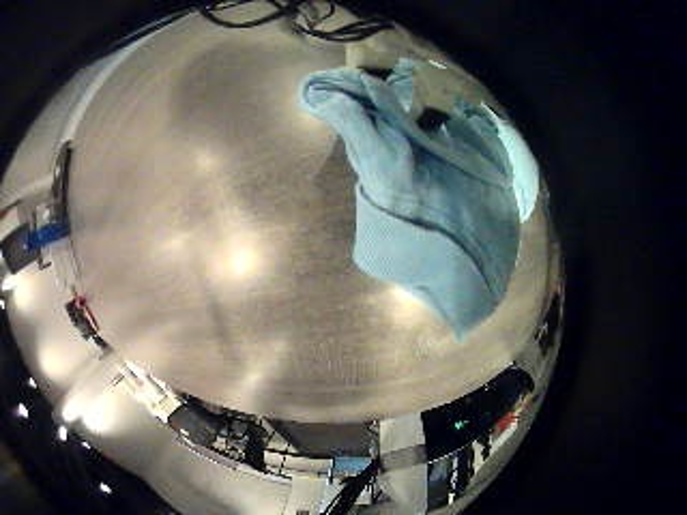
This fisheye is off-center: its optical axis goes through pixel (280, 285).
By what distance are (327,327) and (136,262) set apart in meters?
0.24

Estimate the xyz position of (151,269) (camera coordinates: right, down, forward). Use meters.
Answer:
(-0.152, -0.019, 0.159)

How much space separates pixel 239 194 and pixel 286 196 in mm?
34

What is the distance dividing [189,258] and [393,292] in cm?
16.8

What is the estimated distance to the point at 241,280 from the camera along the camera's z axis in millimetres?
128

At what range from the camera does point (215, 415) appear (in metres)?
1.04

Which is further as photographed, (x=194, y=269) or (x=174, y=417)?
(x=174, y=417)

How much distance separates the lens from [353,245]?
0.09 meters

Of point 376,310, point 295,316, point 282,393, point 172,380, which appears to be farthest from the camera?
point 172,380

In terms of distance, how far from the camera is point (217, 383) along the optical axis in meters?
0.22

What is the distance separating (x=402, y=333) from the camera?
0.11 m

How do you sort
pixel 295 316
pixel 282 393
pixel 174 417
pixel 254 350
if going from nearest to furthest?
pixel 295 316, pixel 254 350, pixel 282 393, pixel 174 417

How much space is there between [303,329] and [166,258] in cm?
15.2

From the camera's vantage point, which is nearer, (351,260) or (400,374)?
(351,260)

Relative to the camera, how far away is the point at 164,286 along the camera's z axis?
16.2 centimetres

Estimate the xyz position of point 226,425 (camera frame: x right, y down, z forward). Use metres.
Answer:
(-0.440, 1.168, 1.020)

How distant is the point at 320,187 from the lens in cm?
8.6

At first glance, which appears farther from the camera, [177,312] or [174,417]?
[174,417]

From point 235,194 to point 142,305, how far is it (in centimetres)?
22.7

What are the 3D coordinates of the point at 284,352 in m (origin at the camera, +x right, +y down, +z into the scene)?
(0.005, 0.065, 0.148)

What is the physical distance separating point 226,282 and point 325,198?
0.324 feet

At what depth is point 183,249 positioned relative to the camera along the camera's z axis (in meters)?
0.13

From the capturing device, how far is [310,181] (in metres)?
0.09
